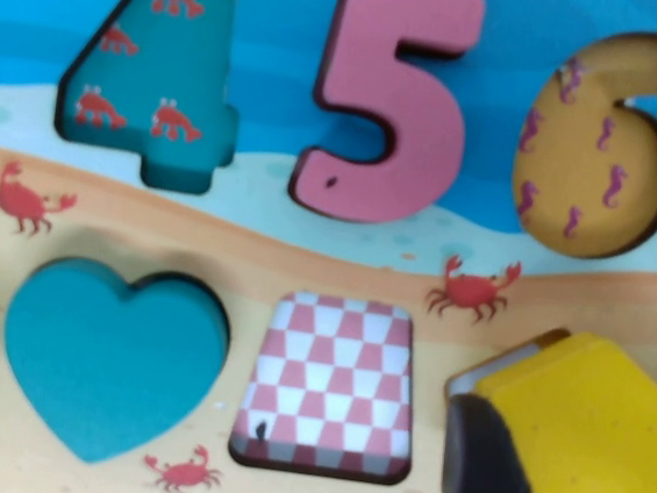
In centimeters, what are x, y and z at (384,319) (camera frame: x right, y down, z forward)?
(1.0, 1.3, 12.1)

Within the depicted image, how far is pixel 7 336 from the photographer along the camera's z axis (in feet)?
0.351

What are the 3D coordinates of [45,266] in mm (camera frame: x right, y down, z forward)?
(-44, 3, 109)

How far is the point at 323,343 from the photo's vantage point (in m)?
0.121

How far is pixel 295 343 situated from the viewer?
0.394 ft

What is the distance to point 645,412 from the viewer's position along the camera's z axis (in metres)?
0.112

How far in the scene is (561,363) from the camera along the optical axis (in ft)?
0.359

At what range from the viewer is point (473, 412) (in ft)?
0.341

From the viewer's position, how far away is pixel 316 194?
0.109 meters

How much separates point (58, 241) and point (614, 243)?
0.092 metres

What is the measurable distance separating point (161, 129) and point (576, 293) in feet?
0.241

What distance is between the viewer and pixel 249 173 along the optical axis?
11.2cm

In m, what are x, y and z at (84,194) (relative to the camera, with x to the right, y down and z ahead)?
(-0.038, -0.008, 0.110)

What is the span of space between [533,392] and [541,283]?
2.0 centimetres

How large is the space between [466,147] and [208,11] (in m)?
0.046

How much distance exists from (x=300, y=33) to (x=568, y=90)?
4.5cm

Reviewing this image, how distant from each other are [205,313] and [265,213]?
19 millimetres

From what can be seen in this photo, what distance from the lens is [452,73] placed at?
11.1 centimetres
